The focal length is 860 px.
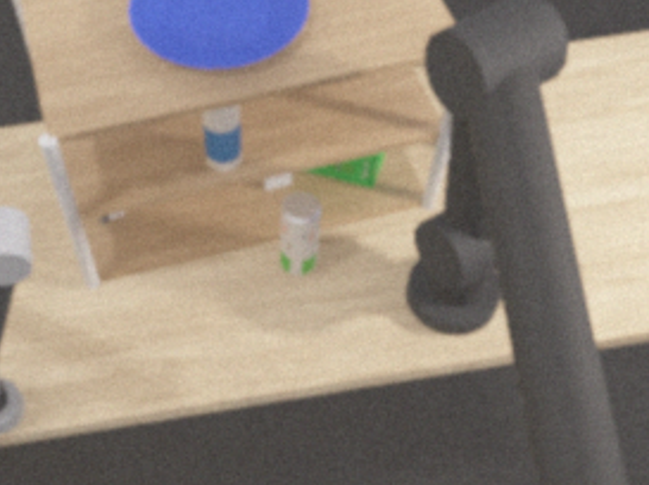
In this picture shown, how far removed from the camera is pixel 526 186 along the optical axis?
852mm

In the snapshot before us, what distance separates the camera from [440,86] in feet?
3.085

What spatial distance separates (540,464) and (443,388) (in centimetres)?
124.6

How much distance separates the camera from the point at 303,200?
1.161 m

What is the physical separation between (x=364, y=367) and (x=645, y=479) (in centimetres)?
105.4

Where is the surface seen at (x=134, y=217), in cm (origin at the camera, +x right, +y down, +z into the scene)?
(-28.7, -3.9, 128.1)

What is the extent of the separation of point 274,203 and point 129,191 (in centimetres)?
26.2

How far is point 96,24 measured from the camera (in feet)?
3.554

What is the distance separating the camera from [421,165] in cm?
138.3

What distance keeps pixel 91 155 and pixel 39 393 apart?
0.330 metres

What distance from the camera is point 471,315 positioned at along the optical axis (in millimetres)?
1190

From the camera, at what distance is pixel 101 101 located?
1.008 m

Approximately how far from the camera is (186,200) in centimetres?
130.4

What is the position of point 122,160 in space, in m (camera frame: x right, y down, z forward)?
(-0.273, -0.112, 1.151)

